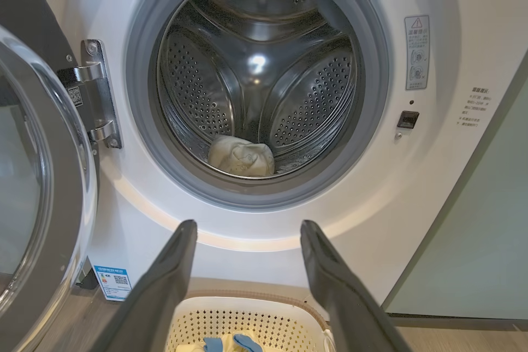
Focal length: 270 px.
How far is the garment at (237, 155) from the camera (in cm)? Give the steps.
Real span ≈ 14.3 cm
Opposite edges: (209, 149), (275, 165)
Span in the image = √((275 - 209)² + (165 - 149)²) = 68 px
Depth = focal length × real span / span in the image = 270 × 14.3 / 68 = 56.8 cm
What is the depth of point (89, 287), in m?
0.603
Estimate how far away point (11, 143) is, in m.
0.231
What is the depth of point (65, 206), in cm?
25.3
